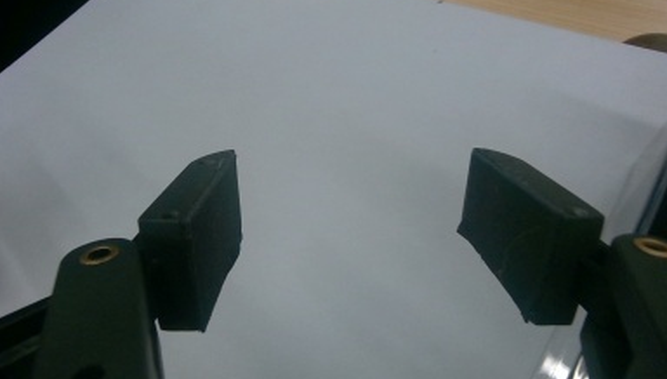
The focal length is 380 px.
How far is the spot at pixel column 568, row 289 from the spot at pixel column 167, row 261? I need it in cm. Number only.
8.1
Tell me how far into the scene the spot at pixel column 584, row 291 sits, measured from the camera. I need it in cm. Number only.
7.6
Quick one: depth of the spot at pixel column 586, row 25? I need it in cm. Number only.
28.2
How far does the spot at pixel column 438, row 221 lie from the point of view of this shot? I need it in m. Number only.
0.215
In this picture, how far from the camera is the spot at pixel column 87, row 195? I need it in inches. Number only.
11.6
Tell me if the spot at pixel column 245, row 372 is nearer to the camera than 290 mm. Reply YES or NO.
YES
